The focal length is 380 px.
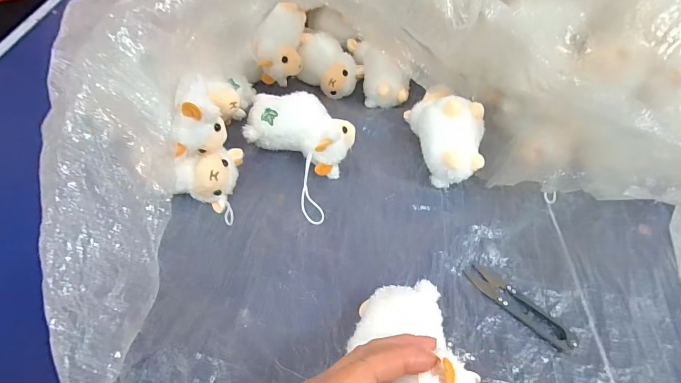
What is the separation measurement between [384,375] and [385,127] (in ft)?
1.08

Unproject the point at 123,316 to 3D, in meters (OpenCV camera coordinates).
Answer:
(-0.156, 0.090, 0.272)

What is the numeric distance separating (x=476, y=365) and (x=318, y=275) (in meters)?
0.15

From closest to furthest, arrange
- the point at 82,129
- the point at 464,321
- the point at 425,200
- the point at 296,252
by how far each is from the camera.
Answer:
the point at 82,129, the point at 464,321, the point at 296,252, the point at 425,200

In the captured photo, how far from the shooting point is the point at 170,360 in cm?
29.3

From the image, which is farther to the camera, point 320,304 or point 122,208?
point 320,304

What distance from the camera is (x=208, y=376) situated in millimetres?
289

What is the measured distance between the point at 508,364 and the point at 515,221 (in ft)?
0.47

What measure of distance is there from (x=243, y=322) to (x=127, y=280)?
0.10 meters

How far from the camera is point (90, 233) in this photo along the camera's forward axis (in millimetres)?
270

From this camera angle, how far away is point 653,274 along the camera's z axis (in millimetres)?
347

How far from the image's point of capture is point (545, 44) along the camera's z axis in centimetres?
34.1

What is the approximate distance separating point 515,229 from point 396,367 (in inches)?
9.42

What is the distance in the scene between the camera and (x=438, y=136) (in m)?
0.39

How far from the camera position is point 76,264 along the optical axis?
10.70 inches

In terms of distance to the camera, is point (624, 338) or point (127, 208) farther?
point (624, 338)

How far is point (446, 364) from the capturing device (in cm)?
21.4

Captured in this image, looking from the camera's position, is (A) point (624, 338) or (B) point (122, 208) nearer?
(B) point (122, 208)

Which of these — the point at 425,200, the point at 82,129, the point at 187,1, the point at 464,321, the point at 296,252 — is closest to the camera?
the point at 82,129

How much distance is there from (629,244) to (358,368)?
32.5cm

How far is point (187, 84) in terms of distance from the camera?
0.34 m

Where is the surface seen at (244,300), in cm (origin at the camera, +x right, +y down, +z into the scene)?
(-8.5, 9.7, 33.5)

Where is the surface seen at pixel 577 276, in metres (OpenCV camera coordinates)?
(0.224, 0.080, 0.356)
